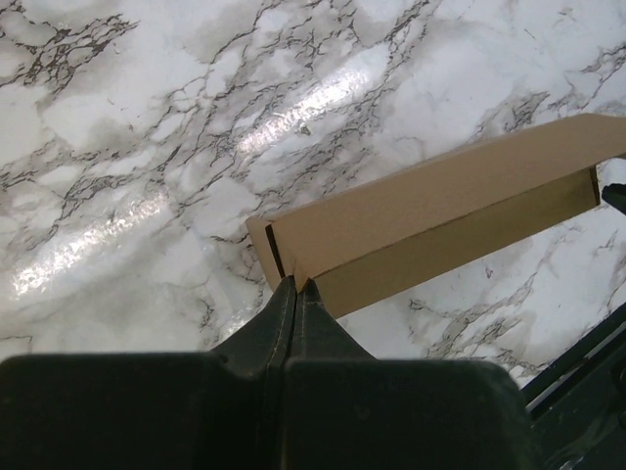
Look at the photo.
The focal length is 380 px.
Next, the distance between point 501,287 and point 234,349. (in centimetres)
about 28.6 centimetres
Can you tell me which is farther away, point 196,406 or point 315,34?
point 315,34
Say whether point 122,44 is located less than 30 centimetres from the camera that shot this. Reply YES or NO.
YES
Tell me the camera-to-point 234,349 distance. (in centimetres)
about 8.1 centimetres
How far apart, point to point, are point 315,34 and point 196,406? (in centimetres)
about 26.5 centimetres
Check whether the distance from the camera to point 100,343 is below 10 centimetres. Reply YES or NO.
NO
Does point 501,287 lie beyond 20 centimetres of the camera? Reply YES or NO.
YES
